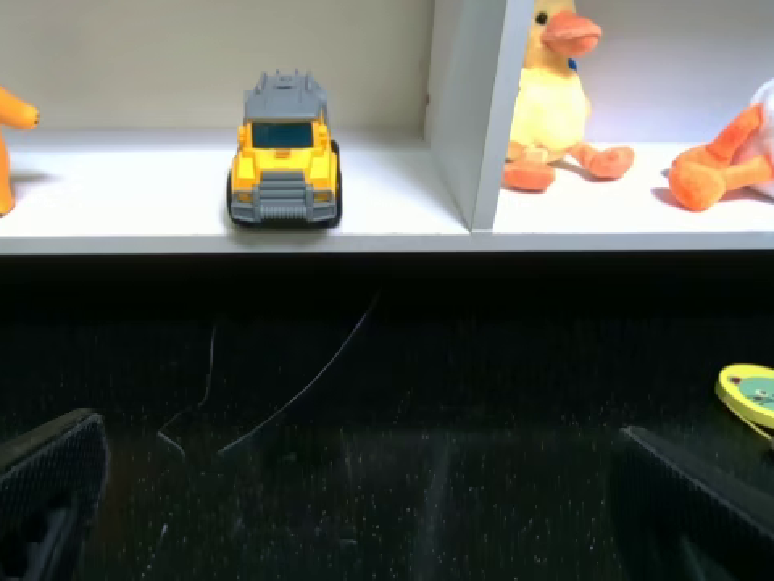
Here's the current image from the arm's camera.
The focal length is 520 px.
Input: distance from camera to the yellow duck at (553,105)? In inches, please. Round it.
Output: 13 inches
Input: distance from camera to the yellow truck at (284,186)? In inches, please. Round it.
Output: 11 inches
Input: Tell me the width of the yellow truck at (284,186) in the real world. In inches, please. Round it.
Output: 2 inches
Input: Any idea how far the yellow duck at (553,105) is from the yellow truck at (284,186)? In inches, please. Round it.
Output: 8 inches
